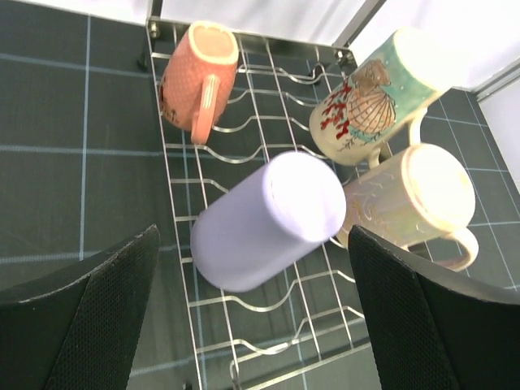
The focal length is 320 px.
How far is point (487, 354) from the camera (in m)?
0.063
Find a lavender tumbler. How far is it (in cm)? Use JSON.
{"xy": [264, 219], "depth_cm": 19.1}
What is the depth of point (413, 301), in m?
0.091
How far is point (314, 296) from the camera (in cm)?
36.8
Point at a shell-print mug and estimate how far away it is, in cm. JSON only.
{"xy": [378, 93], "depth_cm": 30.7}
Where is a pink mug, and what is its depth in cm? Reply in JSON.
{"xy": [199, 73], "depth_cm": 26.6}
